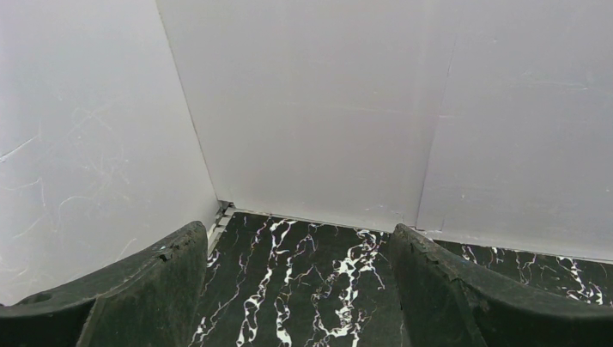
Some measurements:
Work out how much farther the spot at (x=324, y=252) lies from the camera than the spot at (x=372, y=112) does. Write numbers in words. nine centimetres
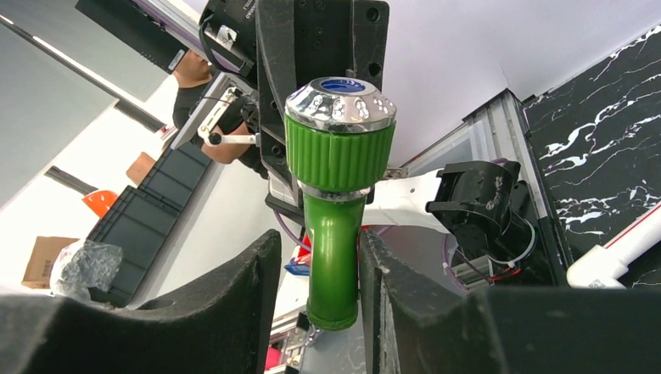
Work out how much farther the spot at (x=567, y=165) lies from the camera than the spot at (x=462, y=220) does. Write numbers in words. eight centimetres
